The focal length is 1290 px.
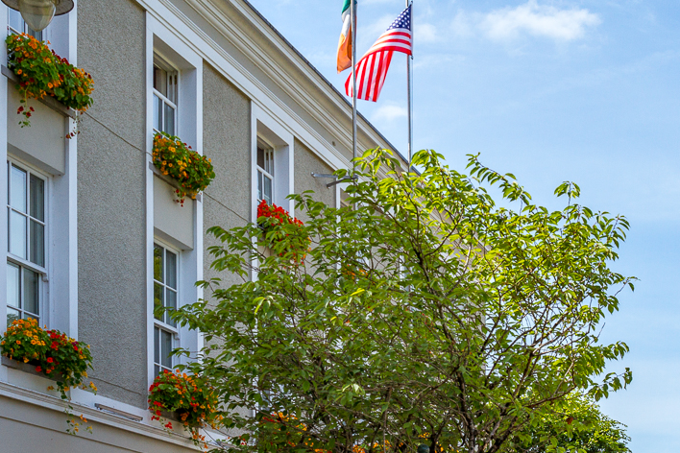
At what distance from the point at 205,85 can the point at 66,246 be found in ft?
16.9

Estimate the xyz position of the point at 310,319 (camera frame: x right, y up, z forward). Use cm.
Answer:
(-36, -115, 1600)

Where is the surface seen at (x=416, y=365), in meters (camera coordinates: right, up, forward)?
(0.94, -1.71, 15.93)

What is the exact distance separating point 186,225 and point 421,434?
500 centimetres

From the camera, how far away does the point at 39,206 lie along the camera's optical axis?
15528 mm

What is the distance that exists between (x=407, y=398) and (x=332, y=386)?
0.97 meters

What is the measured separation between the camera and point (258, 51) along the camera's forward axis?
21559 mm

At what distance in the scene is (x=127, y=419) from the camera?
16.3 m

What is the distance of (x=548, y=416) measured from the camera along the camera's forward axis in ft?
53.8

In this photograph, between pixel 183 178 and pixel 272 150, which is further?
pixel 272 150

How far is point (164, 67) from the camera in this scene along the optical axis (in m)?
19.4

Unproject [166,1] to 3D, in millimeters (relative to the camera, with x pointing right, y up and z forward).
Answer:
(-2540, 3299, 18776)

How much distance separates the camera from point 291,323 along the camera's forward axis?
17306 mm

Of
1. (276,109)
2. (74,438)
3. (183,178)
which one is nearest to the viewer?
(74,438)

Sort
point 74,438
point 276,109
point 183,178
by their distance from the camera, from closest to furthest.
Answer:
point 74,438, point 183,178, point 276,109

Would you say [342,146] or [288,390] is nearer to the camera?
[288,390]

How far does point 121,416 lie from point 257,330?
2.49 meters

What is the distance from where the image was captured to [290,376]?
16464mm

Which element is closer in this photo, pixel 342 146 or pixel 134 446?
pixel 134 446

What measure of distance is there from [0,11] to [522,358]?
7.66 meters

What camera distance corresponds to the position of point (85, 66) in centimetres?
1640

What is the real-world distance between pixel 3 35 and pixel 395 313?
5.74m

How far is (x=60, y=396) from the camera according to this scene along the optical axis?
14756 mm
